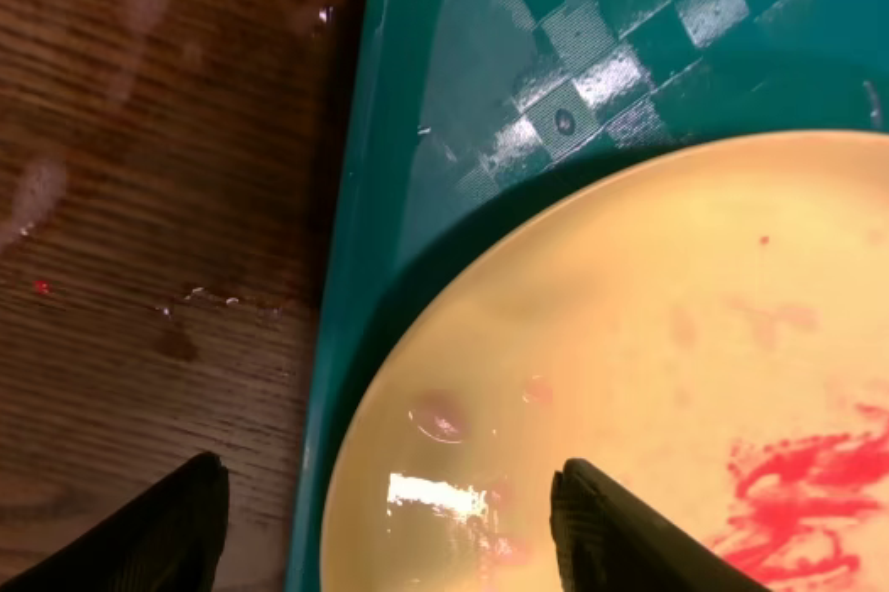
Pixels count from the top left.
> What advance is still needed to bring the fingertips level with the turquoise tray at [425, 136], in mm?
About 50 mm along the axis.
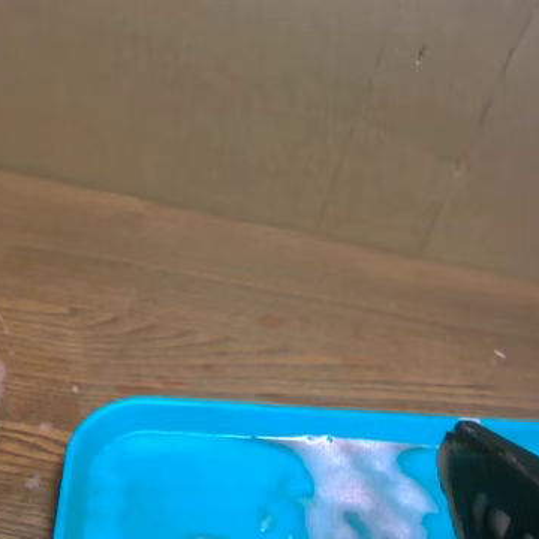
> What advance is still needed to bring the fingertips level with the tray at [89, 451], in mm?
About 129 mm along the axis.
